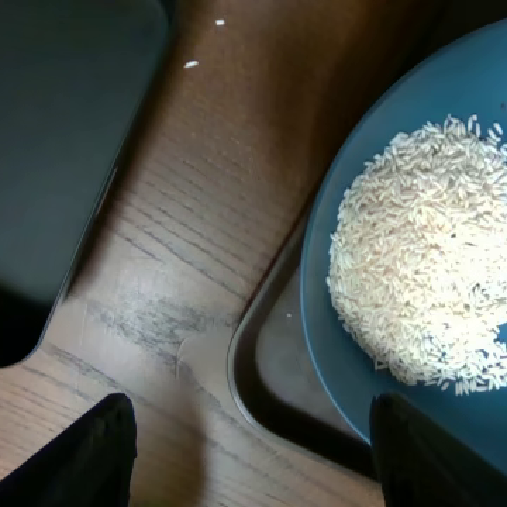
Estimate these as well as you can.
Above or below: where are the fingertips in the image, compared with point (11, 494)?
above
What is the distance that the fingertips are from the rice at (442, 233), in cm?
15.6 cm
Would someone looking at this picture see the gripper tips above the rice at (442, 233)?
no
